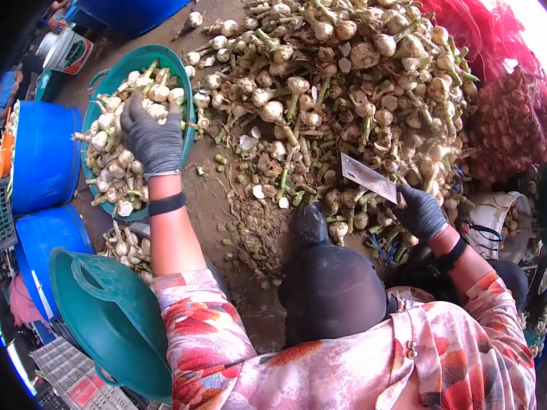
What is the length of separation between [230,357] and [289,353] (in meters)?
0.066

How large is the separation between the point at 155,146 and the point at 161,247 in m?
0.147

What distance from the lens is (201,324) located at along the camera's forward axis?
0.228 meters

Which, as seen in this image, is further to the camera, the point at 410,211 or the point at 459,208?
the point at 459,208

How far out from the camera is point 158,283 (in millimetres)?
262

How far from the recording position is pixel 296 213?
62.8 centimetres

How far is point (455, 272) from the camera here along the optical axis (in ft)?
0.849

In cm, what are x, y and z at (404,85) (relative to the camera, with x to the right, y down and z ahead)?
(28.3, -27.2, 34.5)

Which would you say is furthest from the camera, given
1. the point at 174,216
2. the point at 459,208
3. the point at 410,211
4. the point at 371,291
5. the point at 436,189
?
the point at 459,208

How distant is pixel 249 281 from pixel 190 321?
0.481 m

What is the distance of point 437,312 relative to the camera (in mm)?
176

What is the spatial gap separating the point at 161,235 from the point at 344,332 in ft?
0.874

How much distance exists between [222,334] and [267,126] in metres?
0.545

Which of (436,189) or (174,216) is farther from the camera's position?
(436,189)

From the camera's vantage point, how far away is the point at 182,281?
268 millimetres

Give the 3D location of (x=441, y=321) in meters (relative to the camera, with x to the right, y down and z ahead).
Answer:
(0.196, 0.141, 0.161)

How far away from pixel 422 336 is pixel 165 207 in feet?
1.218

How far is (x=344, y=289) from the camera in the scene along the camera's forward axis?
0.196 metres

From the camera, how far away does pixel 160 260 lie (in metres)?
0.270

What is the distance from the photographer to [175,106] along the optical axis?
29.3 cm

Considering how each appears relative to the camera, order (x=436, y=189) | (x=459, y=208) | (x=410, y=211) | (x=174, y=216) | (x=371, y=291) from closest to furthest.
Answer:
1. (x=371, y=291)
2. (x=174, y=216)
3. (x=410, y=211)
4. (x=436, y=189)
5. (x=459, y=208)

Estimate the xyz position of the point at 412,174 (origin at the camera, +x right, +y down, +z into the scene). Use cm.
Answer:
(35.7, -8.1, 45.5)
